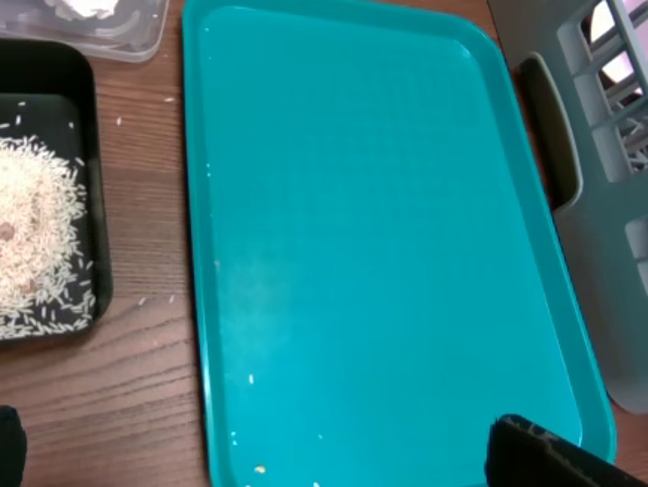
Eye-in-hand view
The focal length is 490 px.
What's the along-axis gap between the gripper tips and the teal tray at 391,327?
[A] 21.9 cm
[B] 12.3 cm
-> A
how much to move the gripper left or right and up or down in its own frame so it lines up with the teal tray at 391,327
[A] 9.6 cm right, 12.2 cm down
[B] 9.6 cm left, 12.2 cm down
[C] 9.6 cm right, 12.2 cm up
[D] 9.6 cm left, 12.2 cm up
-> A
